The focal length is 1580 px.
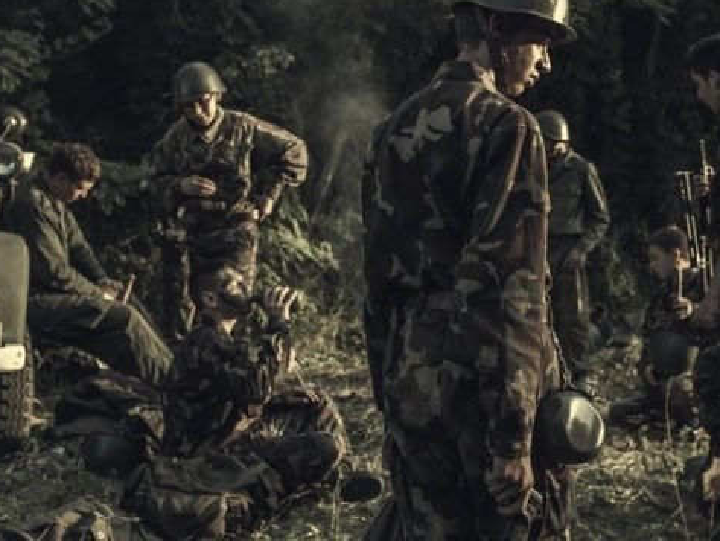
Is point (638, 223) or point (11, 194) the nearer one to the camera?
point (11, 194)

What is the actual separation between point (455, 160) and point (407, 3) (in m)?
8.93

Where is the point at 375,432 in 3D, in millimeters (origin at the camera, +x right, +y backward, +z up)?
(74, -7691, -783)

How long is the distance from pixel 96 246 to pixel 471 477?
832cm

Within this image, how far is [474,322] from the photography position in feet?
10.8

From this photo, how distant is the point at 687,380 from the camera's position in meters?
7.29

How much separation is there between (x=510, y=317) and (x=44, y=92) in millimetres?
8805

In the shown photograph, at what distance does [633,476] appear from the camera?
6746mm

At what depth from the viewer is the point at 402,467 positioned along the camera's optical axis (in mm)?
3512

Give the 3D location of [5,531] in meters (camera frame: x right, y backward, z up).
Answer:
(-1.10, -4.98, -0.81)

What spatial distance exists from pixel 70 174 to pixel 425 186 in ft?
16.8

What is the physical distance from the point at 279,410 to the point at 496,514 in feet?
9.30

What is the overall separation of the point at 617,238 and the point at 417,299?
9.82 m

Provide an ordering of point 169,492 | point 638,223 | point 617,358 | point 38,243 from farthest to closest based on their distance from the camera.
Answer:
1. point 638,223
2. point 617,358
3. point 38,243
4. point 169,492

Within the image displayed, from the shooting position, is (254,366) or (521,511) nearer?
(521,511)

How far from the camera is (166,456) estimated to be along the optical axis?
19.4 feet

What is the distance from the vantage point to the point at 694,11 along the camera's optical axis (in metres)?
13.3

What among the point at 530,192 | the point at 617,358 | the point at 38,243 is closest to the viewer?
the point at 530,192

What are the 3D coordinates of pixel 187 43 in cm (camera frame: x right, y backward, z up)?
(-129, -1196, 171)

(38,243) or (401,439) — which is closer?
(401,439)

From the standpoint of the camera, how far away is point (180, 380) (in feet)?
19.1

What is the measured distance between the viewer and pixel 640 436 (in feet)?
24.3

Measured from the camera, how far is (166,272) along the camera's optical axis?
9.09 meters
